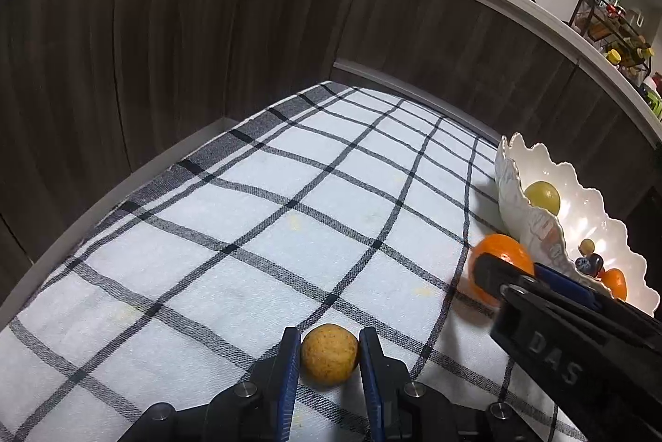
To push the green fruit near (542, 194) out of the shot without it ever being centred, should the camera turn right or left?

left

Which wording, farther from or closer to, turns 'the green fruit near (542, 194) is ___ the lens than the brown speckled round fruit near (328, 346)' into an incorrect statement?

closer to

Trimming the image from the top edge downward, which of the brown speckled round fruit near (328, 346) or the green fruit near (542, 194) stays visible longer?

the brown speckled round fruit

When handing tools across in bottom-to-top image order, which of the brown speckled round fruit near (328, 346) or the green fruit near (542, 194) passes over first?

the brown speckled round fruit

To make space for a caption beside the brown speckled round fruit near (328, 346), away from the green fruit near (542, 194), should the image be padded on the left or right edge?

left

In a depth map from this camera where larger values mean farther, would the green fruit near (542, 194) have a larger value than the brown speckled round fruit near (328, 346)?

yes

